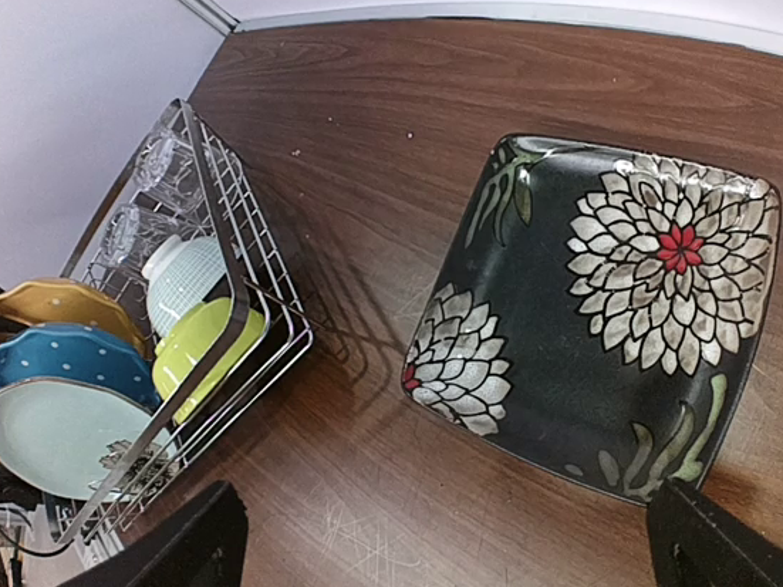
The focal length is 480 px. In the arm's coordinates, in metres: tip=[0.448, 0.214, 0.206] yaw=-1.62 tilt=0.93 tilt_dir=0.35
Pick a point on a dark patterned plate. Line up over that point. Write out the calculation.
Dark patterned plate: pixel (590, 330)
Spot straight below the gripper: (595, 475)
Offset right in the image: about 0.002 m
Offset up in the image: about 0.083 m
Image right, in the arm's axes = (cos(yaw), sin(yaw)) = (cos(-1.62), sin(-1.62)) = (-0.049, -0.999)
Image up, in the arm's axes = (-sin(yaw), cos(yaw)) = (0.999, -0.049)
Move = offset right * image right + offset up * image up = 0.002 * (-0.049, -0.999) + 0.083 * (0.999, -0.049) = (0.083, -0.006) m
Goal = tip + move = (0.448, 0.214) + (0.083, -0.006) = (0.531, 0.208) m
Length of the move = sqrt(0.083^2 + (-0.006)^2) = 0.083 m
Already lined up (within 0.02 m)? 0.083 >= 0.02, so no
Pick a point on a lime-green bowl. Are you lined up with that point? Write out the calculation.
Lime-green bowl: pixel (182, 348)
Spot straight below the gripper: (595, 475)
Offset right in the image: about -0.248 m
Offset up in the image: about 0.079 m
Image right, in the arm's axes = (cos(yaw), sin(yaw)) = (cos(-1.62), sin(-1.62)) = (-0.049, -0.999)
Image up, in the arm's axes = (-sin(yaw), cos(yaw)) = (0.999, -0.049)
Move = offset right * image right + offset up * image up = -0.248 * (-0.049, -0.999) + 0.079 * (0.999, -0.049) = (0.091, 0.244) m
Goal = tip + move = (0.448, 0.214) + (0.091, 0.244) = (0.539, 0.458) m
Length of the move = sqrt(0.091^2 + 0.244^2) = 0.260 m
Lined up (within 0.02 m)? 0.260 >= 0.02, so no
